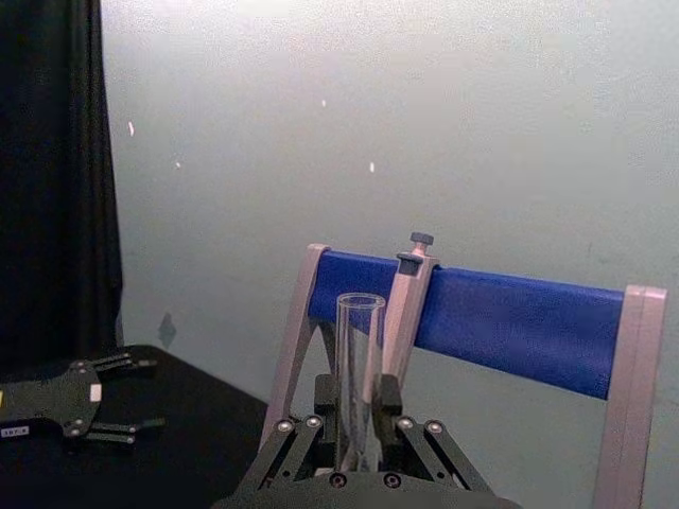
From the camera, how far is the spot at pixel [156, 416]?
A) 59.7cm
B) 91.8cm
Answer: A)
Which is nearer to us in this shot, the spot at pixel [372, 34] or the spot at pixel [282, 94]?
A) the spot at pixel [372, 34]
B) the spot at pixel [282, 94]
Answer: A)
I'd like to know which is nearer the camera: the spot at pixel [333, 336] or the spot at pixel [24, 432].
A) the spot at pixel [333, 336]
B) the spot at pixel [24, 432]
Answer: B)
Would you say the spot at pixel [399, 435] or the spot at pixel [415, 331] is farther from the camera?
A) the spot at pixel [399, 435]
B) the spot at pixel [415, 331]
Answer: B)
distance the spot at pixel [399, 435] and the spot at pixel [24, 432]
A) 76.6cm
B) 35.1cm
Answer: B)
